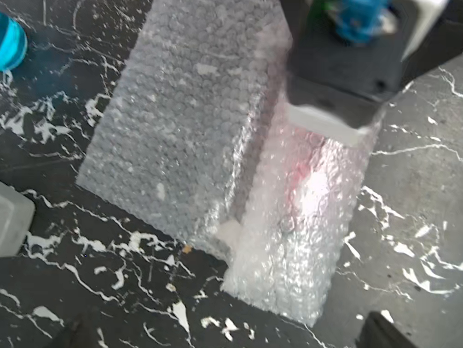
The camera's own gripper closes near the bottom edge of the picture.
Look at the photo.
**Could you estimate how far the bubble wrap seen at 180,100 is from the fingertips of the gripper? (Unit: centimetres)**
about 22.2 centimetres

